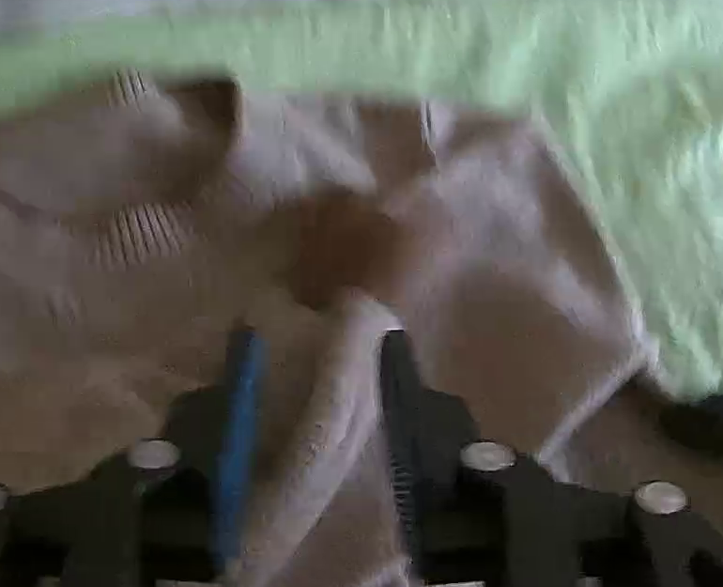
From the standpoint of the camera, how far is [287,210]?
0.914ft

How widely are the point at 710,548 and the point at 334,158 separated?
10.19 inches

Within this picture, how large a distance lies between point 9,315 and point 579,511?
0.25m

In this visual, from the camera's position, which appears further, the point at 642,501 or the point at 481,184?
the point at 481,184

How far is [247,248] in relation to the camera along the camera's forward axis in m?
0.27

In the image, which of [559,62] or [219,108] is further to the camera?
[559,62]

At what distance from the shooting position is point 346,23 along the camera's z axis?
1.092ft

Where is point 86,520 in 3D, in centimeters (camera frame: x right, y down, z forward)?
(-3.7, 3.3, 7.0)

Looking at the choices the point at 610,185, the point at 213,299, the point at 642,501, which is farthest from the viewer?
the point at 610,185

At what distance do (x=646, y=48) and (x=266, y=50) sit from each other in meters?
0.33

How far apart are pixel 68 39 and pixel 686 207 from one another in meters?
0.41

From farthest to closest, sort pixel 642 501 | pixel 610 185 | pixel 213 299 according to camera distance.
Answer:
pixel 610 185 > pixel 213 299 > pixel 642 501

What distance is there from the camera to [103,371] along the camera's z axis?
0.751ft

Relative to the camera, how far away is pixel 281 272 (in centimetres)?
27.0

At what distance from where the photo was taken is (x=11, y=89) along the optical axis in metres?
0.26

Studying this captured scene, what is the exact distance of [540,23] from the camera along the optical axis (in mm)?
383

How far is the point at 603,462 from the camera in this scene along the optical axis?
0.858 ft

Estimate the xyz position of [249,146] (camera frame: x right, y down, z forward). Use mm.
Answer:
(-57, -75, 284)

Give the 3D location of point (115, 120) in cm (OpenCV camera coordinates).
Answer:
(-13.1, -8.9, 27.7)

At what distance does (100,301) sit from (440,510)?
213mm

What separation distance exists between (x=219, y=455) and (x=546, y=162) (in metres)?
0.28

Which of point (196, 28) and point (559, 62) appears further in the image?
point (559, 62)

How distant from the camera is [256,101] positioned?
0.952ft
